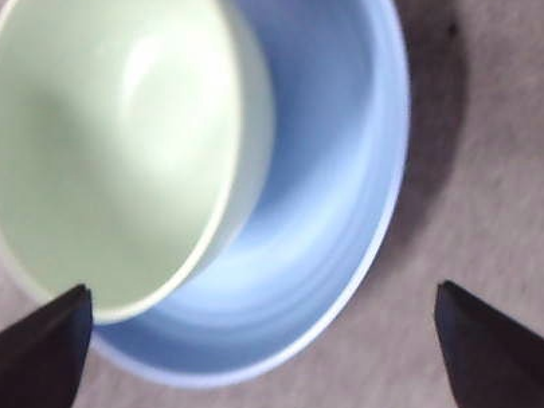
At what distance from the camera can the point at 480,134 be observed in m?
0.20

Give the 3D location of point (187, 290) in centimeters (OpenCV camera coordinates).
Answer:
(-3.7, 3.7, 26.4)

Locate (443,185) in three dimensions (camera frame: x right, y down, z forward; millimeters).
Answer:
(59, -6, 209)

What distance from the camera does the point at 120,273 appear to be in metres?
0.24

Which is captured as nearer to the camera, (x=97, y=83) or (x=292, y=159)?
(x=292, y=159)

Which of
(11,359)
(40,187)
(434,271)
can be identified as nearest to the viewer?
(11,359)

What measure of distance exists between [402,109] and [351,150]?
0.126ft

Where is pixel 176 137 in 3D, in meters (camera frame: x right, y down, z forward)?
(-0.042, -0.029, 0.264)

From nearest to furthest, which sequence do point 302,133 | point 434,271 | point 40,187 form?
point 434,271 < point 302,133 < point 40,187

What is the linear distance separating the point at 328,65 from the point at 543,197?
8.7 cm

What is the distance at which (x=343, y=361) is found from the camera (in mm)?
233

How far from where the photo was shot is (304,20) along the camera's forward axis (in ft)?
0.75

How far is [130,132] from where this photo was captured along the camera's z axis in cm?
27.7

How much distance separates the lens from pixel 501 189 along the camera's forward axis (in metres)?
0.20

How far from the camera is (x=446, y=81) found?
0.676 feet

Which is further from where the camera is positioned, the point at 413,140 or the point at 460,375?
the point at 413,140

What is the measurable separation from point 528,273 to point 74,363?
14.3cm

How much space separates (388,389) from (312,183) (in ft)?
0.26

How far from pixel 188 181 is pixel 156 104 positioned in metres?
0.04

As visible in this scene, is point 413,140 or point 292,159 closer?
point 413,140

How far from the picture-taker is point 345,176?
224mm

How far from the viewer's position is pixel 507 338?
9.8 cm

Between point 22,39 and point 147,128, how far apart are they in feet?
0.21
